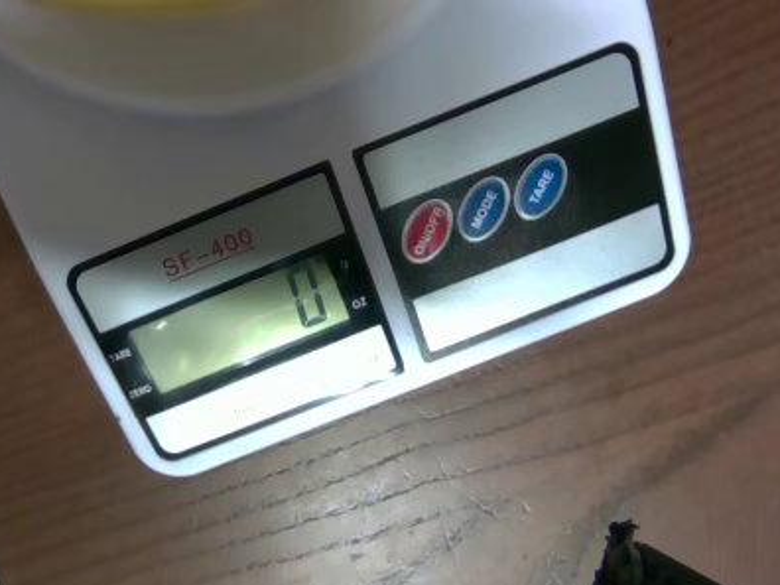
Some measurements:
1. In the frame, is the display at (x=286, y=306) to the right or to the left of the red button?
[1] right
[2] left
2
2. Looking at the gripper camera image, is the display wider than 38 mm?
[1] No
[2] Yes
1
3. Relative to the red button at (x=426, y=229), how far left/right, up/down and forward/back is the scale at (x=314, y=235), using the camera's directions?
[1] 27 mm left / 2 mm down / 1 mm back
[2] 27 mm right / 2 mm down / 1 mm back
1
